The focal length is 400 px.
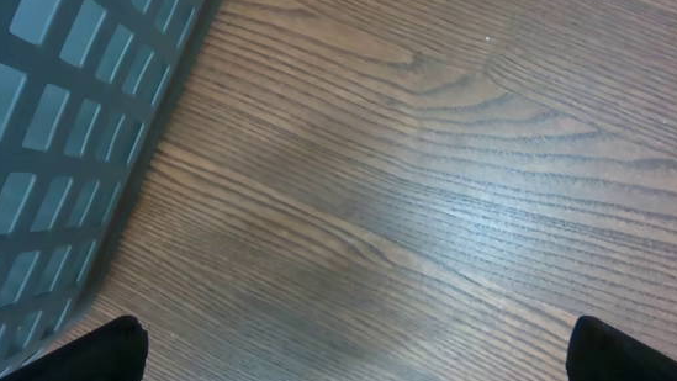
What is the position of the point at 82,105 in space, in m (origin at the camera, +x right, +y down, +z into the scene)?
(-0.110, -0.036, 0.174)

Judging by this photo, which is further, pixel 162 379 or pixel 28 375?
pixel 162 379

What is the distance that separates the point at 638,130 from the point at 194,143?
0.970 ft

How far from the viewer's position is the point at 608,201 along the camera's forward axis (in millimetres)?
254

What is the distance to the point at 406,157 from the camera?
266 millimetres

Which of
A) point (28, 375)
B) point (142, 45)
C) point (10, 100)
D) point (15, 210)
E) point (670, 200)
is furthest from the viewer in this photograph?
point (670, 200)

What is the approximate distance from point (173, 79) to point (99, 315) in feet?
0.55

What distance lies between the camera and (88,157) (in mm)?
191

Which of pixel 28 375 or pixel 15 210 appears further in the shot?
pixel 15 210

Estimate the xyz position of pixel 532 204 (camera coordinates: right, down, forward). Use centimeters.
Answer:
(12.6, 0.9, 25.7)

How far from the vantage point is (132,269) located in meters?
0.27

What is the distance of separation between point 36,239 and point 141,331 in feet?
0.39

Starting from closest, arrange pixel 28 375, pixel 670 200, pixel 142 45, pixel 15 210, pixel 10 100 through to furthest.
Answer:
pixel 28 375, pixel 10 100, pixel 15 210, pixel 142 45, pixel 670 200

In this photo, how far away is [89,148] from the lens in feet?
0.62

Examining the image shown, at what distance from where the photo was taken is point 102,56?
0.571 feet

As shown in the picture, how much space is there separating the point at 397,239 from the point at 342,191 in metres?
0.05

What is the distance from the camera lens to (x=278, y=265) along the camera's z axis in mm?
267

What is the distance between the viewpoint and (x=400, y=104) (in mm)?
268

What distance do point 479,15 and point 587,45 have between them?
2.93 inches

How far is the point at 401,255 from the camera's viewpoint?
0.26 m

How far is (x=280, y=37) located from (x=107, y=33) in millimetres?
127

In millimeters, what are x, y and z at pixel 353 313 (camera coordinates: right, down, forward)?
(10, 81, 261)
